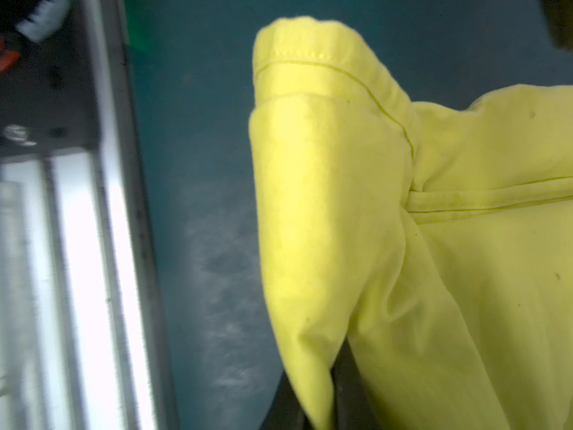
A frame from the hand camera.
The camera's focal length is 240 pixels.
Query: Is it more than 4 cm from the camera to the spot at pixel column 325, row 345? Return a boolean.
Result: true
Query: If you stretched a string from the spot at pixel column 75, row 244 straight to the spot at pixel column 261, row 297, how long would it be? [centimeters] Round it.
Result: approximately 13 cm
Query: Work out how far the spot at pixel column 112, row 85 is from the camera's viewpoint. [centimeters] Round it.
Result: approximately 18 cm
